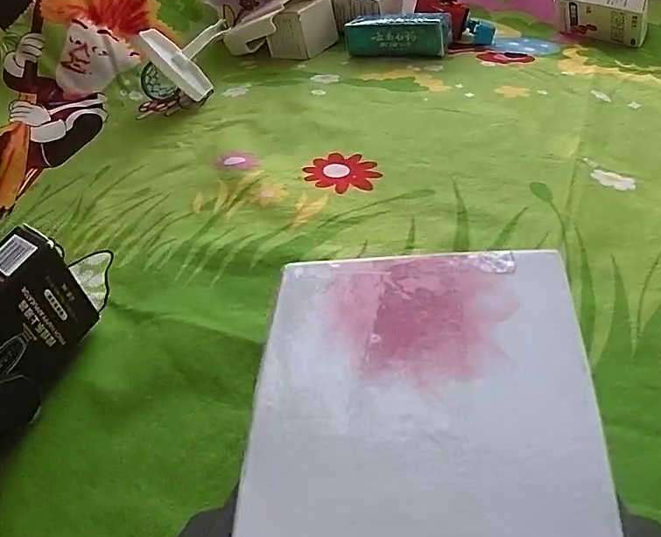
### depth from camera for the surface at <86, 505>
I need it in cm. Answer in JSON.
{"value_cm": 14.8}

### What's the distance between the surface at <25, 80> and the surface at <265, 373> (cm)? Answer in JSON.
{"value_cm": 38.1}

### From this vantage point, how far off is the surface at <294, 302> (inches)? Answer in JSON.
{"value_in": 4.7}

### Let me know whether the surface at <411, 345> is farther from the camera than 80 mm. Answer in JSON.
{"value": true}

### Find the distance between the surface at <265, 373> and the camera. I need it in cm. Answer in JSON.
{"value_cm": 10.6}

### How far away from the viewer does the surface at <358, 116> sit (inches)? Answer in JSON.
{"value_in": 11.7}

